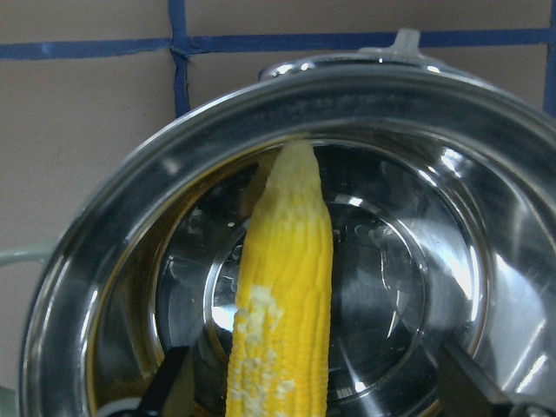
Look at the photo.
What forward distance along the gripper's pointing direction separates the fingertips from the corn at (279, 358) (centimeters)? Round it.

3 centimeters

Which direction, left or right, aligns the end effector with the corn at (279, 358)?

left

